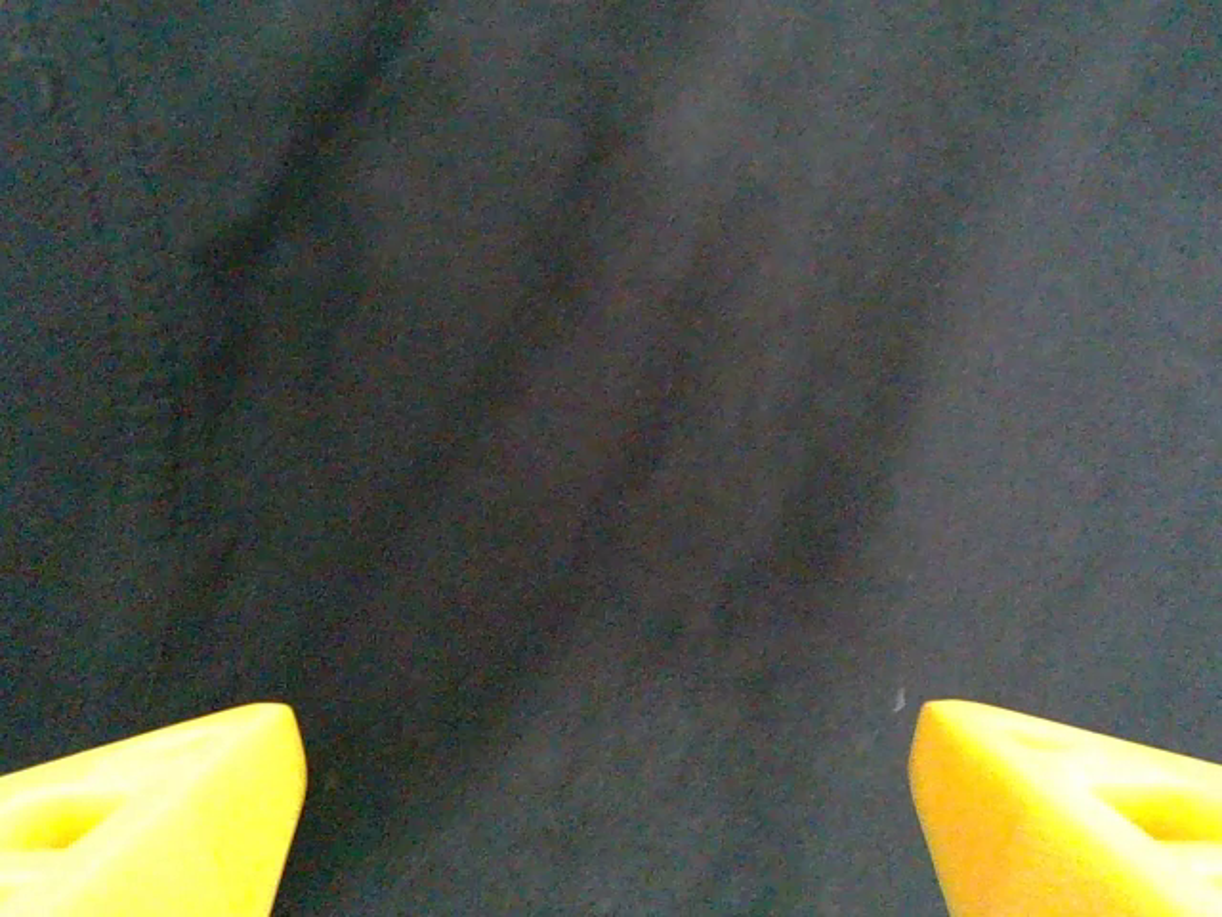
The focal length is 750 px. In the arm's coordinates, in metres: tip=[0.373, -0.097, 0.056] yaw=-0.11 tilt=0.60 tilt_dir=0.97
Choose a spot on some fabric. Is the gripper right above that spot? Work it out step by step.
Fabric: pixel (600, 402)
Where the gripper would land: (539, 684)
Offset right in the picture ≈ 0.011 m
Offset up in the picture ≈ 0.047 m
Picture right, in the arm's axes = (cos(yaw), sin(yaw)) = (cos(-0.11), sin(-0.11)) = (0.994, -0.110)
Picture up, in the arm's axes = (-sin(yaw), cos(yaw)) = (0.110, 0.994)
Move = offset right * picture right + offset up * picture up = 0.011 * (0.994, -0.110) + 0.047 * (0.110, 0.994) = (0.016, 0.046) m
Target = tip + move = (0.373, -0.097) + (0.016, 0.046) = (0.389, -0.051) m
Distance to move = sqrt(0.016^2 + 0.046^2) = 0.049 m
Lined up (within 0.02 m)? 0.049 >= 0.02, so no
